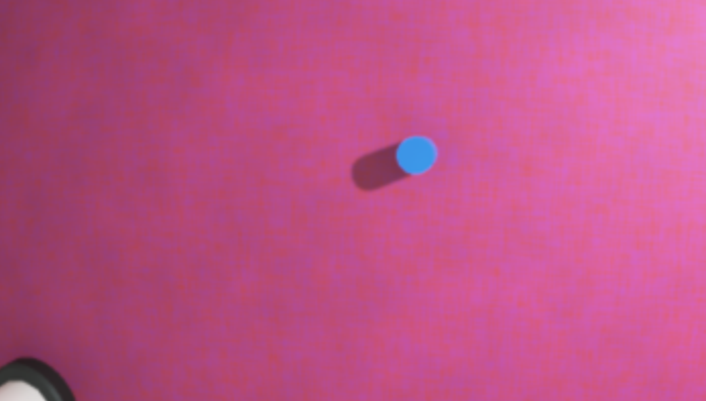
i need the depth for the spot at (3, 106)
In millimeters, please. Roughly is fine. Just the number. 481
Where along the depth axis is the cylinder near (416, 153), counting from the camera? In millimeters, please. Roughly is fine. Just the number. 394
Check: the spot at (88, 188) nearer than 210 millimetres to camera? No.
